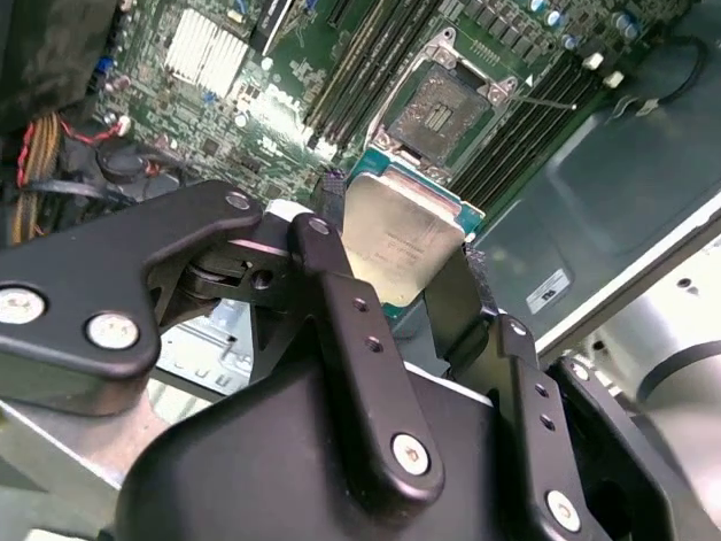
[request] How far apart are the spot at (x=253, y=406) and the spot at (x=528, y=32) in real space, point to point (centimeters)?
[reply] 31.6
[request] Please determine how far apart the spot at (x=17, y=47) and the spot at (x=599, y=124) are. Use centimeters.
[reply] 35.1
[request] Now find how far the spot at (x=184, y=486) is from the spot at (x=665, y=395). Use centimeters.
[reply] 41.1
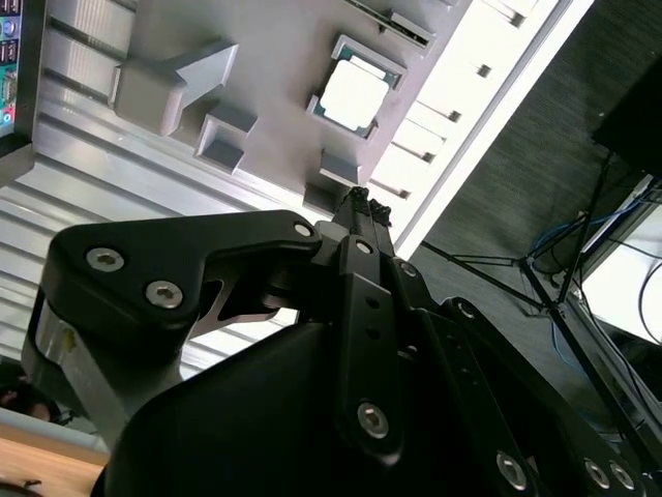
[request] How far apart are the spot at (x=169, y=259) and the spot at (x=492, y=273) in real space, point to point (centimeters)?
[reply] 141.7
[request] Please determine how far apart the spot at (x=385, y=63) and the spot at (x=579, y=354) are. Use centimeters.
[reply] 90.5
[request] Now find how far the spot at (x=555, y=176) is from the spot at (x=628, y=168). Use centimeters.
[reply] 19.8
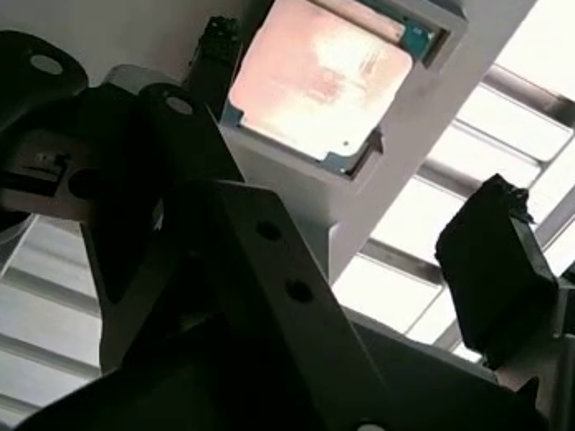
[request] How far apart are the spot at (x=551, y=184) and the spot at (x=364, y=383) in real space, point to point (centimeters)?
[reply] 18.0
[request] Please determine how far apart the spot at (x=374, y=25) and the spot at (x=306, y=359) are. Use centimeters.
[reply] 12.7
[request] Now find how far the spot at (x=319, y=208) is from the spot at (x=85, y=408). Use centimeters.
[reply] 17.0
